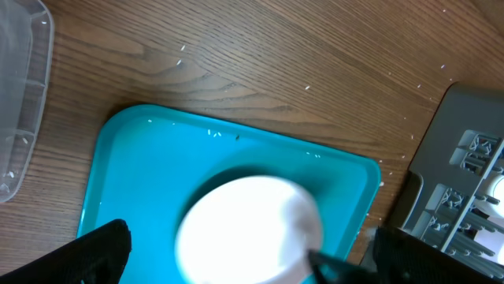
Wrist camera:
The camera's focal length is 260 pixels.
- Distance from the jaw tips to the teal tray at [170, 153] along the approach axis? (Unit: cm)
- ~18.0 cm
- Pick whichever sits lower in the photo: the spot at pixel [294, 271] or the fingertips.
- the spot at pixel [294, 271]
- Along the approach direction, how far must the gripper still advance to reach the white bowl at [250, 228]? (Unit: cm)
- ~19.2 cm
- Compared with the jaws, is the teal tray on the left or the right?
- left
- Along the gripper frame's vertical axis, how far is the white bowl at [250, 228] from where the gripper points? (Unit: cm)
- 18.7 cm down
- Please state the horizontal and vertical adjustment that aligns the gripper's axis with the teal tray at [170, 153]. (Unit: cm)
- 9.2 cm left, 6.4 cm down
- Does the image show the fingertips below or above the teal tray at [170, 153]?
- below
